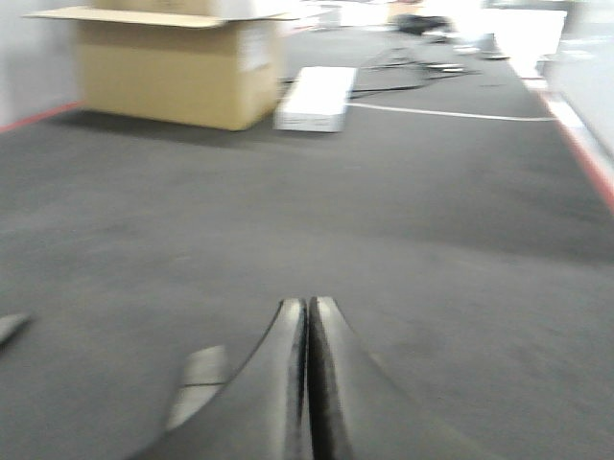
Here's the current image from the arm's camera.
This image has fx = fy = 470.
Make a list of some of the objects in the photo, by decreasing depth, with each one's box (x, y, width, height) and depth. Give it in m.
black cable: [280, 48, 201, 52]; 1.847 m
white box: [274, 67, 82, 65]; 1.218 m
cardboard box: [34, 7, 247, 123]; 1.096 m

